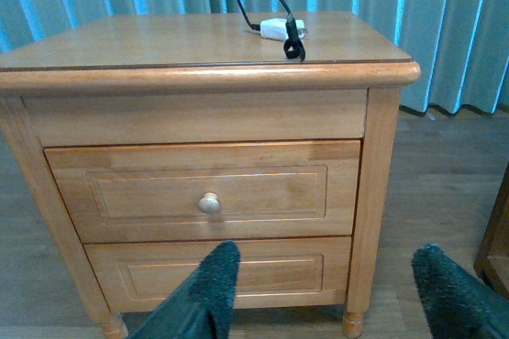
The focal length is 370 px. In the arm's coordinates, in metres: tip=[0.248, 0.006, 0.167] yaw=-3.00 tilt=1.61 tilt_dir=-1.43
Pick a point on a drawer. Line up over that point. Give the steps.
Drawer: pixel (127, 193)
Spot straight below the gripper: below the picture
Error right in the picture ≈ -0.215 m
Error up in the picture ≈ 0.306 m
Picture right, in the arm's axes = (cos(yaw), sin(yaw)) = (cos(-3.00), sin(-3.00)) = (-0.990, -0.141)
Picture up, in the arm's axes = (-sin(yaw), cos(yaw)) = (0.141, -0.990)
Move = error right × picture right + error up × picture up = -0.215 × (-0.990, -0.141) + 0.306 × (0.141, -0.990) = (0.256, -0.273) m
Goal = tip + move = (0.248, 0.006) + (0.256, -0.273) = (0.504, -0.267) m
Distance to move = √(0.256² + (-0.273)²) = 0.374 m
Already lined up (within 0.02 m)? 0.374 ≥ 0.02, so no
